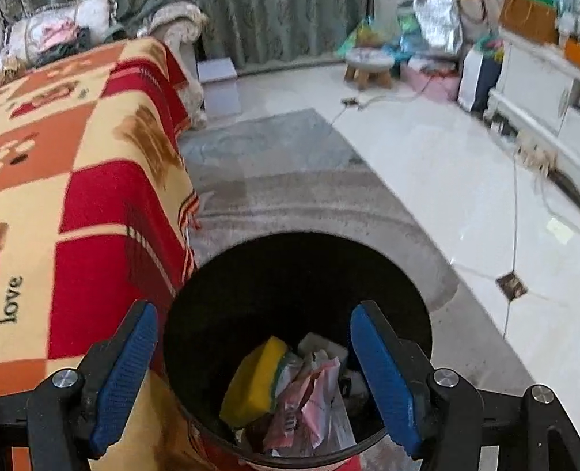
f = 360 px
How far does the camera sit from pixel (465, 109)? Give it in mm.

I'd say 1540 mm.

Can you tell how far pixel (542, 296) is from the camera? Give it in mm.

784 mm from the camera.

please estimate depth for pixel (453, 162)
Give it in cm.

About 121.9 cm from the camera.

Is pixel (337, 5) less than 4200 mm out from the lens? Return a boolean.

True

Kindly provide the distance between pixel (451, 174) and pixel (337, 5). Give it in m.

About 1.484 m.

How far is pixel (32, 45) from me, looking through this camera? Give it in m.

About 1.166 m.

